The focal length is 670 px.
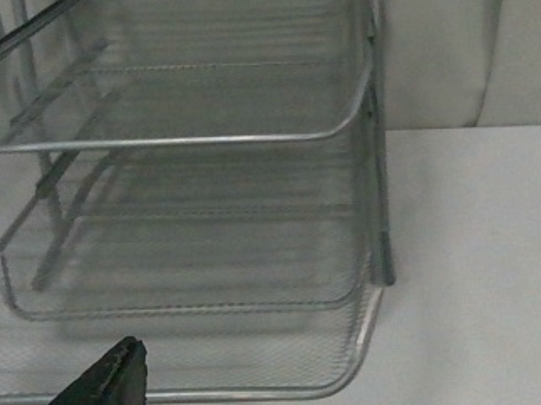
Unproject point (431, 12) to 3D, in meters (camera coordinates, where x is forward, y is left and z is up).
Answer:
(0.662, -0.163, 0.193)

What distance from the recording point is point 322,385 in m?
0.305

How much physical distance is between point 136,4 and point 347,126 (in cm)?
37.2

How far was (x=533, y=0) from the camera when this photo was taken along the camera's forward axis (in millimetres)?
644

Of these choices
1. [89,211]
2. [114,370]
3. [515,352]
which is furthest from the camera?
[89,211]

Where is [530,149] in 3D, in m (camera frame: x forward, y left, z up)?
(0.680, -0.274, 0.056)

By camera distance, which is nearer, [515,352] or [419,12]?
[515,352]

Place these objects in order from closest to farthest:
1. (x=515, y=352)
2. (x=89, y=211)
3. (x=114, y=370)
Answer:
1. (x=114, y=370)
2. (x=515, y=352)
3. (x=89, y=211)

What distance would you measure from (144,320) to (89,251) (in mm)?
113

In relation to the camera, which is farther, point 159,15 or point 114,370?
point 159,15

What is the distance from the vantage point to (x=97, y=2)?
67.3 centimetres

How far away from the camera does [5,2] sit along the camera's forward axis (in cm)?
68.0

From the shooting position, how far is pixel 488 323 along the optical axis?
47.5 centimetres

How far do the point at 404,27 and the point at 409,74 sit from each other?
2.09 inches

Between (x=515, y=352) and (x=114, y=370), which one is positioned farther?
(x=515, y=352)

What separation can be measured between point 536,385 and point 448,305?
9.3 cm

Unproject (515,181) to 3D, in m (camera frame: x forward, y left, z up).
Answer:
(0.629, -0.238, 0.020)

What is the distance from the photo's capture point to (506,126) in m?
0.726

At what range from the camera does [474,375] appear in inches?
17.11

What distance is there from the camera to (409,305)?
498 millimetres

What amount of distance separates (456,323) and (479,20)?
33.9 centimetres

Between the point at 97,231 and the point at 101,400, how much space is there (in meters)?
0.542

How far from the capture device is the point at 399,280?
52.4cm
